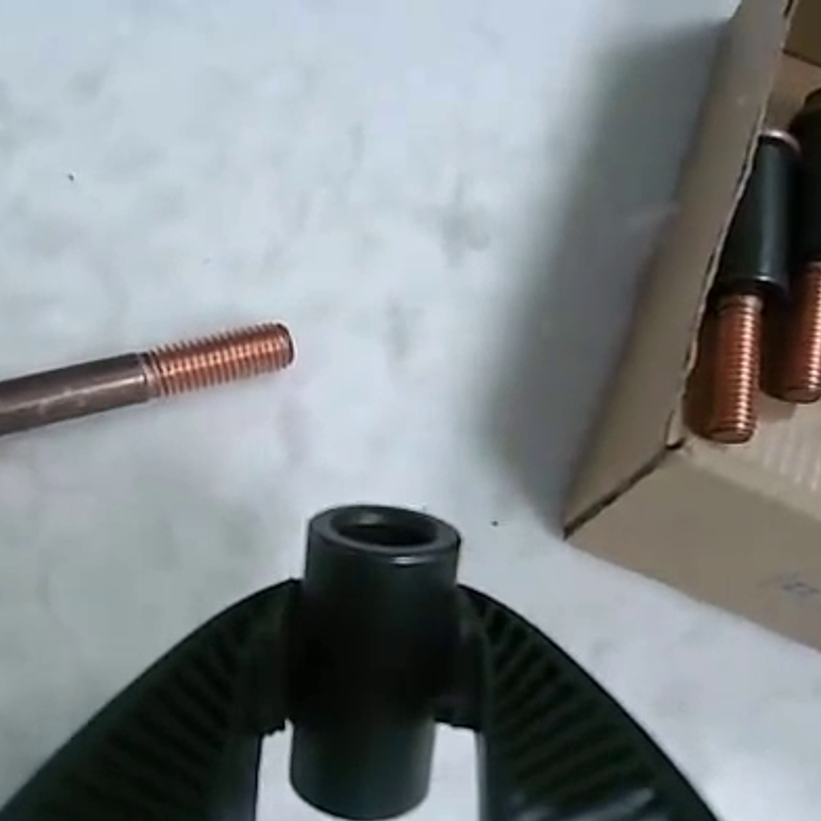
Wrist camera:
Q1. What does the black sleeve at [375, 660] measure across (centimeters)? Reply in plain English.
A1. In reality, the black sleeve at [375, 660] is 2.5 cm wide.

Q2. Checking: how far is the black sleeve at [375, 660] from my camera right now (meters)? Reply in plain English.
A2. The z-distance from the camera to the black sleeve at [375, 660] is 0.120 m.

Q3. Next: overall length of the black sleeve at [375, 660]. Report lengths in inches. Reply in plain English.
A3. Lengthwise, the black sleeve at [375, 660] comes in at around 1.7 in.

